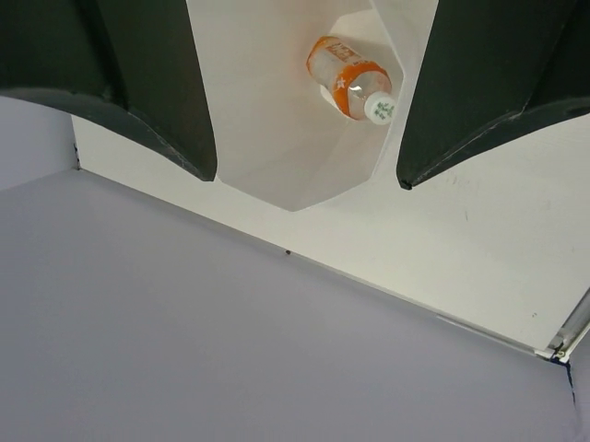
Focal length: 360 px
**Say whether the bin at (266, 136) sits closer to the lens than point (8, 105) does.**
Yes

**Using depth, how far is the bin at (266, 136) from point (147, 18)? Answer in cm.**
35.4 cm

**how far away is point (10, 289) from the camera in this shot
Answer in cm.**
58.6 cm

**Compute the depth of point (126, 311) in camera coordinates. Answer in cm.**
58.0 cm

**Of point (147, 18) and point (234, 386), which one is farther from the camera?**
Point (234, 386)

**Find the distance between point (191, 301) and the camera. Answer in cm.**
62.0 cm

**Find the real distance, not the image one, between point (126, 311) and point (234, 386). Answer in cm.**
22.1 cm

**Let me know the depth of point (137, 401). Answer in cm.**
45.8 cm

